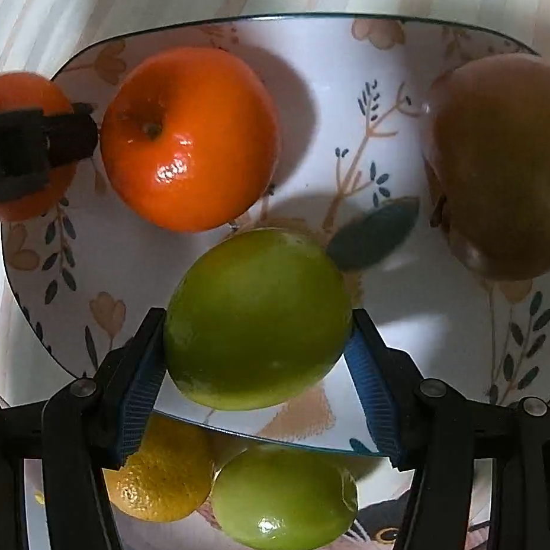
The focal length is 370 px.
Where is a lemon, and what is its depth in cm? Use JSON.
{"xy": [164, 481], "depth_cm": 11.8}
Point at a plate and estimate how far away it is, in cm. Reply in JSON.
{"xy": [346, 80], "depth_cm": 12.5}
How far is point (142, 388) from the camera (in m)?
0.09
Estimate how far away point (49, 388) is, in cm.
19.1
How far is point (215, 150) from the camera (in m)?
0.10
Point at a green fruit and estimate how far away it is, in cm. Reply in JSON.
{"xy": [257, 326], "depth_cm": 9.0}
